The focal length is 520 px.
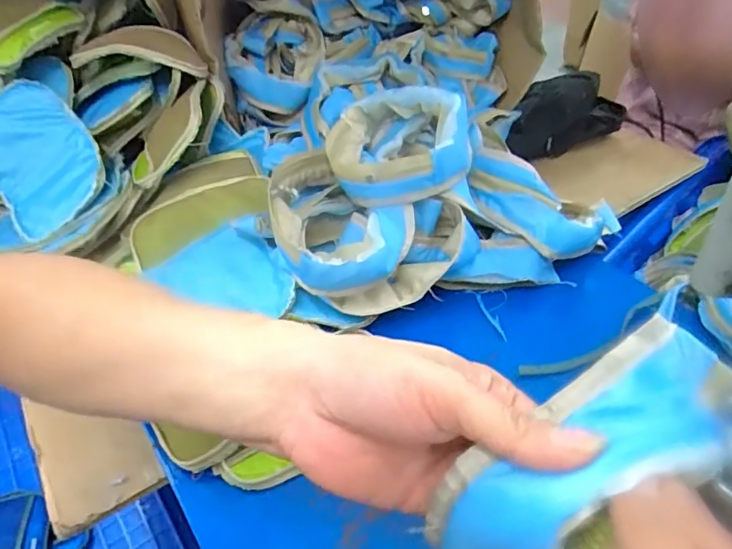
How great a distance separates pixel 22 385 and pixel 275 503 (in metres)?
0.247

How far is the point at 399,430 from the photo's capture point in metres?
0.218

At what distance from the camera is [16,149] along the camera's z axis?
66.1 cm

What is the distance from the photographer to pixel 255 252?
615 millimetres

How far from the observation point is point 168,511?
0.787 meters

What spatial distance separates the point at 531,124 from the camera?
0.893 m

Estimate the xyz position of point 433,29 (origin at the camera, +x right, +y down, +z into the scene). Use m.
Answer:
(0.134, -0.484, 1.033)

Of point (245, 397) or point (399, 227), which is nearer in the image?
point (245, 397)

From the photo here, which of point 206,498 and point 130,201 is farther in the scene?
point 130,201

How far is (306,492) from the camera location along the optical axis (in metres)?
0.465

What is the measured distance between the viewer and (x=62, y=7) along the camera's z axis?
726 mm

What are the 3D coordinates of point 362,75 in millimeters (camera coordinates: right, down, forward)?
(-5, -315, 824)

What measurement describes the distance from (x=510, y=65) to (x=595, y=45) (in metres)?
1.430

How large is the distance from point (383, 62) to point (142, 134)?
0.376 m

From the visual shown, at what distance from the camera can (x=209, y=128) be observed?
2.507 feet

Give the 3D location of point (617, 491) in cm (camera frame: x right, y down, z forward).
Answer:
(8.7, 7.5, 18.1)

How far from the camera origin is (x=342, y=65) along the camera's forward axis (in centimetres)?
82.6

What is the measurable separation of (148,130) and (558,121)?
2.135 ft

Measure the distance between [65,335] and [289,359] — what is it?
12.3cm

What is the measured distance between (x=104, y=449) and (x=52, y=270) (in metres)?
0.285

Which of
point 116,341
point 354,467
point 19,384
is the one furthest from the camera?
point 19,384

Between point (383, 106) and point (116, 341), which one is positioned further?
point (383, 106)

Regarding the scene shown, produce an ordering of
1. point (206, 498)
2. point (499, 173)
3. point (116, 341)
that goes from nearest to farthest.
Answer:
1. point (116, 341)
2. point (206, 498)
3. point (499, 173)
